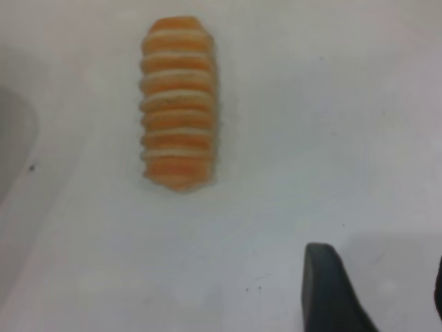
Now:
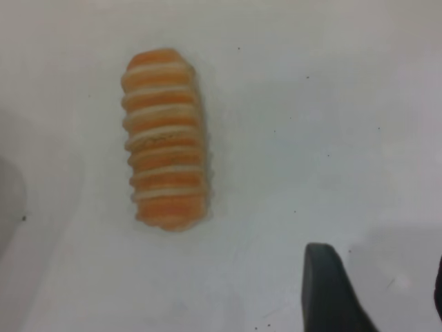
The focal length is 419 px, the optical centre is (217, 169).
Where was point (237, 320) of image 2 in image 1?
[229, 280]
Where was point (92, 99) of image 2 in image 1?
[111, 58]
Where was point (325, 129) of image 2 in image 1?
[333, 110]
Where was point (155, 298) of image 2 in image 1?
[153, 252]
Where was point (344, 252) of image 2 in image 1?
[337, 226]
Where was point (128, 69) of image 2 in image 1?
[151, 32]
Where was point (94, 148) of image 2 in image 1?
[107, 106]
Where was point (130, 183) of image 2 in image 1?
[141, 142]
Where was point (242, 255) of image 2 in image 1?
[240, 220]
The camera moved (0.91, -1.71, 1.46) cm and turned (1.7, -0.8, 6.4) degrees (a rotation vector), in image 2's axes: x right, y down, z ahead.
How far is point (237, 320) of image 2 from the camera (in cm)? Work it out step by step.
In image 1: (229, 280)
Lens distortion: small
Corrected for the turn = (229, 280) rotated by (-1.7, 0.8, -6.4) degrees = (248, 291)
Shift in y = 291 − 320 = -29 px
Pixels from centre = 291 − 169 = 122 px
Depth = (focal length × move down − pixels from centre × move ahead) / shift = (419 × (-1.71) − 122 × 1.46) / (-29) = (-716.49 − 178.12) / (-29) = -894.61 / (-29) = 30.8 cm
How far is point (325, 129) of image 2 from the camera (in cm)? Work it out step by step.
In image 1: (333, 110)
Lens distortion: small
Corrected for the turn = (333, 110) rotated by (-1.7, 0.8, -6.4) degrees = (332, 110)
Shift in y = 110 − 129 = -19 px
Pixels from centre = 110 − 169 = -59 px
Depth = (focal length × move down − pixels from centre × move ahead) / shift = (419 × (-1.71) − (-59) × 1.46) / (-19) = (-716.49 − (-86.14)) / (-19) = -630.35 / (-19) = 33.2 cm
